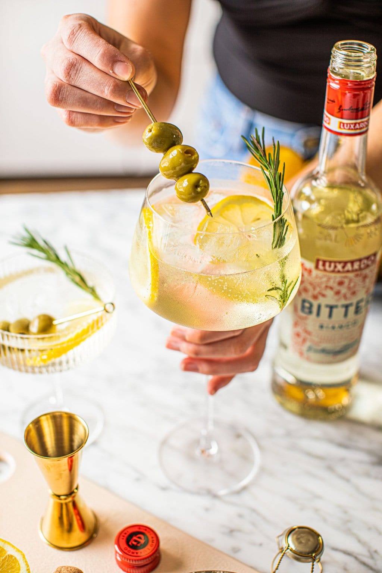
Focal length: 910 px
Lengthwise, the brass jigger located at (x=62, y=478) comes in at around 3.2 inches.
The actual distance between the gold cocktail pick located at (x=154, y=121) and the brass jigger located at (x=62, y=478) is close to 8.3 inches.
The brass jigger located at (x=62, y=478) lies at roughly 20.6 inches from the camera.
